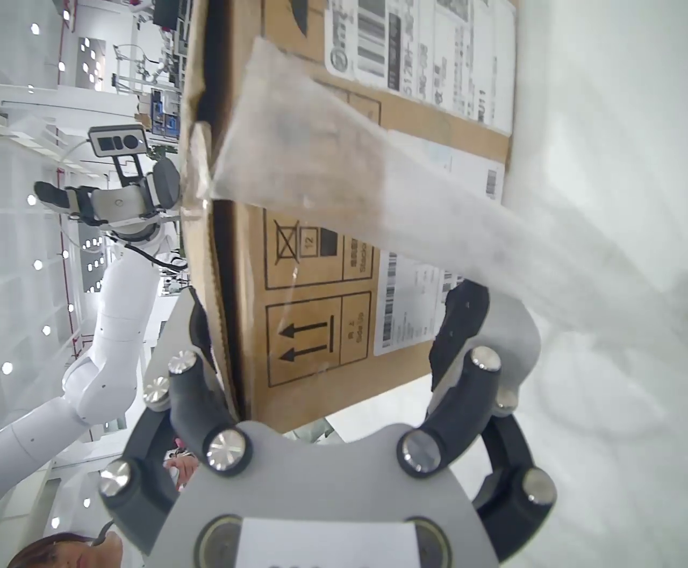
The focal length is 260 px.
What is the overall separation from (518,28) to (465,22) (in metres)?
0.06

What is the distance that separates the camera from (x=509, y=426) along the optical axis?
0.07 m

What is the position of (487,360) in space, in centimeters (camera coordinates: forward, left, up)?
(6.9, -4.3, -2.3)

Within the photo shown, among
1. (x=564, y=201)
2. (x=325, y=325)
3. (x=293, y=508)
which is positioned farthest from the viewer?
(x=564, y=201)

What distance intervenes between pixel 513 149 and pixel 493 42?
58 mm

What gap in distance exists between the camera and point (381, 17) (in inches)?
3.58

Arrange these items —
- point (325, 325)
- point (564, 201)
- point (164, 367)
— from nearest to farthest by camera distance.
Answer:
point (164, 367), point (325, 325), point (564, 201)

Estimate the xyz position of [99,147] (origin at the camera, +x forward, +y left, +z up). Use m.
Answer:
(0.306, 0.293, 0.164)

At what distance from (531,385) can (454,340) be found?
0.381 ft

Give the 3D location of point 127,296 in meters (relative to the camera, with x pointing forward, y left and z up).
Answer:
(0.422, 0.343, -0.031)

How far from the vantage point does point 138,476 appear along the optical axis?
2.38 inches

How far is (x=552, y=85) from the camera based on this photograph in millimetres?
127

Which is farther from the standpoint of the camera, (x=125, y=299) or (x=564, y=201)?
(x=125, y=299)

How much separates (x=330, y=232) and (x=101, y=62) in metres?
7.79

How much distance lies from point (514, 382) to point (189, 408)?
93 mm

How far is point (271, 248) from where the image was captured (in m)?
0.09

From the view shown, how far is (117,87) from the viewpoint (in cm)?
474.7

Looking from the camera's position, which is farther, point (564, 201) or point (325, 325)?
point (564, 201)

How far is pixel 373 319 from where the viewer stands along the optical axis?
0.12 m

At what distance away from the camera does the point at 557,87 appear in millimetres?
125

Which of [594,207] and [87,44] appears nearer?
[594,207]

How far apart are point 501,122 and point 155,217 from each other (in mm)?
384

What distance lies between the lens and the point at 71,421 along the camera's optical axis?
42.1 cm
